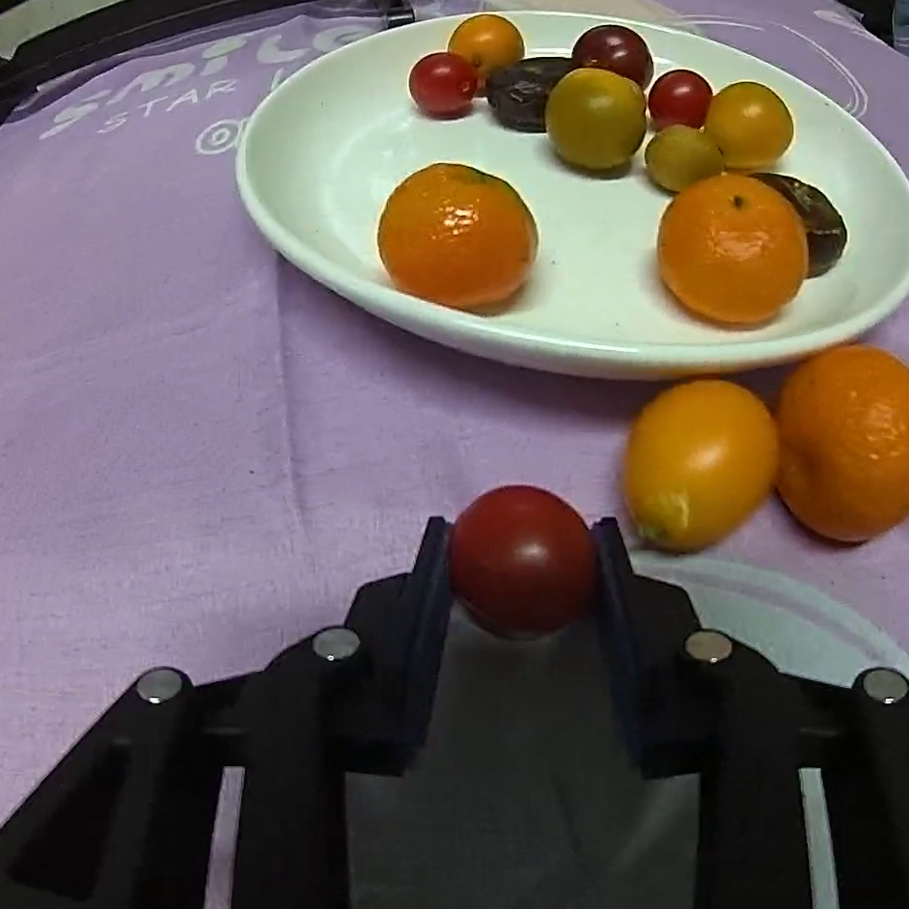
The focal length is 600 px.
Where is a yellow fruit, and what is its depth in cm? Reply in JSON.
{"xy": [698, 459], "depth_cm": 11.5}
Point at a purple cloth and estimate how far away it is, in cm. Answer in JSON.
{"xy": [38, 399], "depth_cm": 14.5}
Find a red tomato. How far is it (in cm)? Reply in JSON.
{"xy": [521, 562], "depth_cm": 10.6}
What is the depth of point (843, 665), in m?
0.112
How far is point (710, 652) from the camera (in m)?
0.076
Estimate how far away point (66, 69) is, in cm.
29.6
